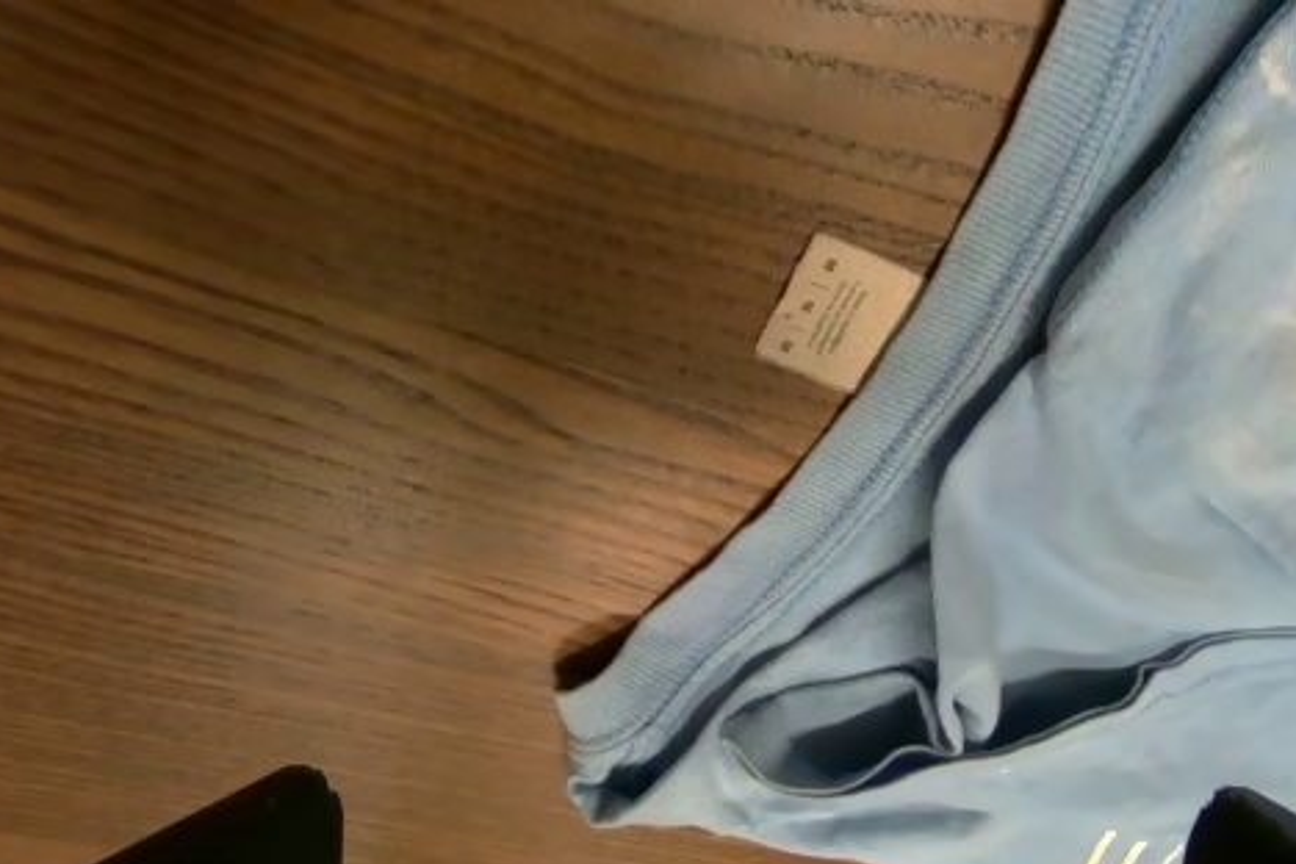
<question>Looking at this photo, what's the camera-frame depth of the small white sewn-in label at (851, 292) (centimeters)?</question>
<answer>16.8 centimeters.</answer>
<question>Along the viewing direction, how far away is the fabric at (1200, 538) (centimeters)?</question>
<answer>19.8 centimeters.</answer>
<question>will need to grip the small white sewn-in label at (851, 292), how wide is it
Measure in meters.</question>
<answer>0.022 meters.</answer>
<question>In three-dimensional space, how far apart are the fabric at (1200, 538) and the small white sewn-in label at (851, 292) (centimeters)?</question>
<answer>9.8 centimeters.</answer>
